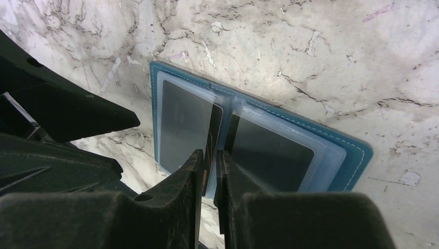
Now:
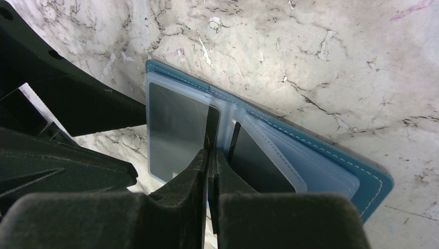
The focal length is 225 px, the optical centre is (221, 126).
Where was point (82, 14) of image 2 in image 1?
[88, 22]
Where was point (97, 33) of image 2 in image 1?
[102, 39]
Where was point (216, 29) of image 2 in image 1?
[218, 32]
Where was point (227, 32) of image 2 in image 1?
[227, 35]
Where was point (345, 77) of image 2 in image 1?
[330, 69]
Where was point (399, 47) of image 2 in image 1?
[370, 43]
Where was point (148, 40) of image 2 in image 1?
[153, 44]
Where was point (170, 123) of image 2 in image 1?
[176, 119]
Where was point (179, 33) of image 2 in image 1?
[184, 37]
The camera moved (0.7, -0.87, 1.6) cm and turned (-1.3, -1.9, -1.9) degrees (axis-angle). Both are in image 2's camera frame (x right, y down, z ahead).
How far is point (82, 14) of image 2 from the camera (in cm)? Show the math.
Match in image 1: (88, 22)
Lens distortion: small
Without the rotation = (88, 22) rotated by (1.3, 1.9, 1.9) degrees = (100, 14)
Disparity in x = 100 - 82 = 18 px
Pixels from centre = 100 - 221 = -121 px
Depth = (focal length * move right - pixels from centre * move ahead) / disparity = (225 * 0.7 - (-121) * 1.6) / 18 = (157.5 - (-193.6)) / 18 = 351.1 / 18 = 19.5 cm
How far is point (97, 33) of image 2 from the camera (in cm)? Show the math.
Match in image 1: (102, 39)
Lens distortion: small
Without the rotation = (102, 39) rotated by (1.3, 1.9, 1.9) degrees = (113, 31)
Disparity in x = 113 - 97 = 16 px
Pixels from centre = 113 - 221 = -108 px
Depth = (focal length * move right - pixels from centre * move ahead) / disparity = (225 * 0.7 - (-108) * 1.6) / 16 = (157.5 - (-172.8)) / 16 = 330.3 / 16 = 20.6 cm
